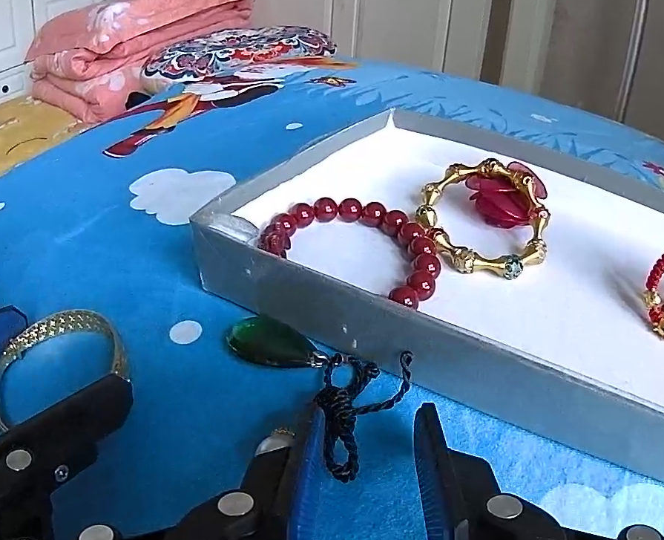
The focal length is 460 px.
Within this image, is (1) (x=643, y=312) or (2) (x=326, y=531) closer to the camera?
(2) (x=326, y=531)

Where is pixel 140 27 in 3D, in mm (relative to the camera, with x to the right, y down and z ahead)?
(-466, -585, 923)

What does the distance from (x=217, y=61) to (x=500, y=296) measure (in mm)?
682

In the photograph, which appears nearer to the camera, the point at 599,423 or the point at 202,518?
the point at 202,518

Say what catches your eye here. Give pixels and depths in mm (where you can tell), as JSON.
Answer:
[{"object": "green pendant", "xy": [267, 341], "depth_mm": 153}, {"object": "red bead bracelet", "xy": [364, 244]}, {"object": "gold bamboo bangle", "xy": [483, 226]}]

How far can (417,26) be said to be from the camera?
847 mm

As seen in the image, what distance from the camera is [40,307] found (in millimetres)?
174

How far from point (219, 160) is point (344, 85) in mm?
204

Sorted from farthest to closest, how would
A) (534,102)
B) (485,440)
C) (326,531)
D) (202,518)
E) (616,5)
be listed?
1. (616,5)
2. (534,102)
3. (485,440)
4. (326,531)
5. (202,518)

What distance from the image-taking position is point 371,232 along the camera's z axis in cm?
21.1

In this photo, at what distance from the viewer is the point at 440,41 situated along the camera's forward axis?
0.829 metres

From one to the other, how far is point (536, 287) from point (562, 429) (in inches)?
3.05

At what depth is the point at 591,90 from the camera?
694 millimetres

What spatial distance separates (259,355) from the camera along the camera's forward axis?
0.150 m

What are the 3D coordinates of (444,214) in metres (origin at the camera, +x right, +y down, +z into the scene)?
(0.056, -0.029, 0.226)

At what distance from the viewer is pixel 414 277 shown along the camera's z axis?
17.1 centimetres

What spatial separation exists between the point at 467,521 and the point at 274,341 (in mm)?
99

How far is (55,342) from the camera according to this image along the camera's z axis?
159 millimetres
